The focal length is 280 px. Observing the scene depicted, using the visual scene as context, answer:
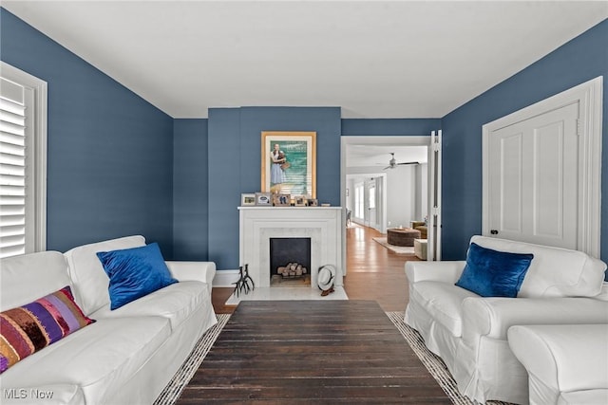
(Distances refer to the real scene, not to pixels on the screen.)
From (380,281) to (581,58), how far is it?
3.28m

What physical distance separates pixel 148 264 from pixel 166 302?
0.47 metres

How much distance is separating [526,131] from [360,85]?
5.73 feet

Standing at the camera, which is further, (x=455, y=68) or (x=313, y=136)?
(x=313, y=136)

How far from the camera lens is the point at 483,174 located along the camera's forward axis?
3.39 metres

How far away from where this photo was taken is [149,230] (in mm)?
3822

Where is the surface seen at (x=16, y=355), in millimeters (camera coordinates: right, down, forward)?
(-1376, 732, 1316)

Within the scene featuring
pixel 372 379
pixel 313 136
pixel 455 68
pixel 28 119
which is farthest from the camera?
pixel 313 136

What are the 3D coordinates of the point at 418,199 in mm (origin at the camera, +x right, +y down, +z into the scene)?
(4114, -102, 9883)

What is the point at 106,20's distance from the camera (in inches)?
79.7

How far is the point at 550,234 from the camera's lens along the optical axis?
2.48 meters

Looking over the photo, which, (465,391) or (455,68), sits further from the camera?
(455,68)

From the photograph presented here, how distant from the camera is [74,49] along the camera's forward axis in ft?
7.91

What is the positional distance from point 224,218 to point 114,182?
150 cm

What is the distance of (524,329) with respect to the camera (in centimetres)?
138

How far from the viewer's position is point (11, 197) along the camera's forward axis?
194cm

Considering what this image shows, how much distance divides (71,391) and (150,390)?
682 millimetres

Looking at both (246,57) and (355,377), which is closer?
(355,377)

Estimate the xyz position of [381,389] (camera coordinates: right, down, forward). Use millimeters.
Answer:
(432, 1045, 1536)

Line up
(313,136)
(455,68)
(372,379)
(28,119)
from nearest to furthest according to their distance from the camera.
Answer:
(372,379)
(28,119)
(455,68)
(313,136)

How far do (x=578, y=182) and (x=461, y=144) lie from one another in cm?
180

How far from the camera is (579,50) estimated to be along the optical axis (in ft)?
7.22

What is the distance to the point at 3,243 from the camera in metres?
1.87
